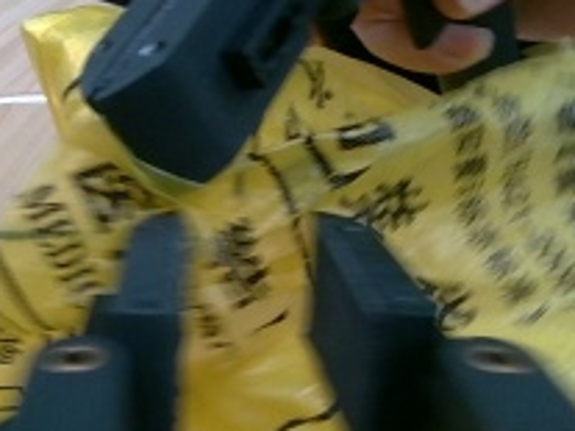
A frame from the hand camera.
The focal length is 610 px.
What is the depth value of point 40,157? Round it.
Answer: approx. 37 centimetres
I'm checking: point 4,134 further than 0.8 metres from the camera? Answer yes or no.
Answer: no
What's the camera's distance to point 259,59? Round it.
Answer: approx. 11 centimetres
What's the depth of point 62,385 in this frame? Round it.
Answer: approx. 6 centimetres
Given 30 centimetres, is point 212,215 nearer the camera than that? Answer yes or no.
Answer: yes
